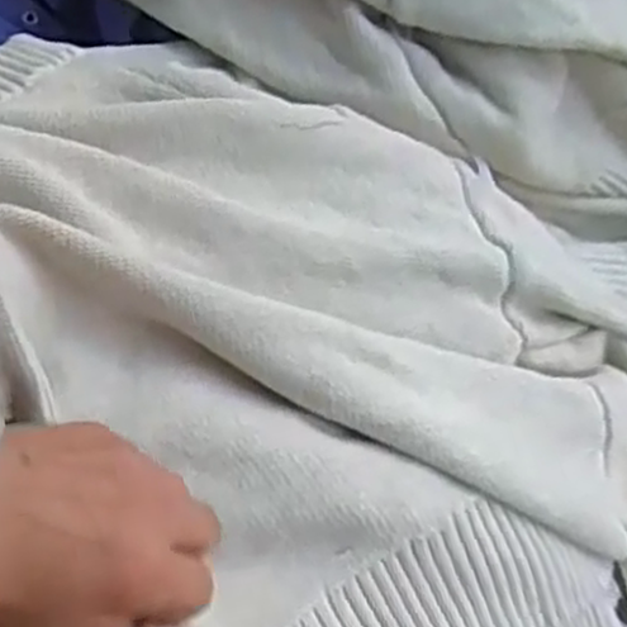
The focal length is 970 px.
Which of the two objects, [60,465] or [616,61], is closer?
[60,465]

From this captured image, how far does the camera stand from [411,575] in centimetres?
43.4

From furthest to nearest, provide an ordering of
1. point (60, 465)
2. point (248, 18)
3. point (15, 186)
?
point (248, 18), point (15, 186), point (60, 465)

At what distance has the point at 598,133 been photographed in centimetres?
64.9

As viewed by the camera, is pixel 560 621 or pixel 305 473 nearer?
pixel 305 473

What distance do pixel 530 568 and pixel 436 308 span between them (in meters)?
0.124

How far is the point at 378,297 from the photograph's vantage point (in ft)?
1.574

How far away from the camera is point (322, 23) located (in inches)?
22.72

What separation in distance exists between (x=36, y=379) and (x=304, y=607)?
0.146m

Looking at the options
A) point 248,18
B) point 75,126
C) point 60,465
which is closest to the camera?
point 60,465

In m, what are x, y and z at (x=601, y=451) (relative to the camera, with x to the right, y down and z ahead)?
(0.134, 0.064, 0.495)

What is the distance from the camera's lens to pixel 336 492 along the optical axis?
16.57 inches

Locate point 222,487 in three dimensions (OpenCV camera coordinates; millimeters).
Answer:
(-38, 71, 405)

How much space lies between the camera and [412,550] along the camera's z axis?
43.4 cm

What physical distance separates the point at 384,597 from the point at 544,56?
0.325m

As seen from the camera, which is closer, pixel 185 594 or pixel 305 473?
pixel 185 594

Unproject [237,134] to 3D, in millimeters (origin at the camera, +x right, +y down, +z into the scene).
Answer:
(-39, -91, 489)

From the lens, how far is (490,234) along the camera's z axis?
517mm

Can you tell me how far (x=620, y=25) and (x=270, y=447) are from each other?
13.52 inches

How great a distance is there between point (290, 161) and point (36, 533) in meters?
0.251

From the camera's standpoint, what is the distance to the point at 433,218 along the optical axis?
50.9cm

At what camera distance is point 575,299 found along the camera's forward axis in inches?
20.66

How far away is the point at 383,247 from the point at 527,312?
9.0 cm
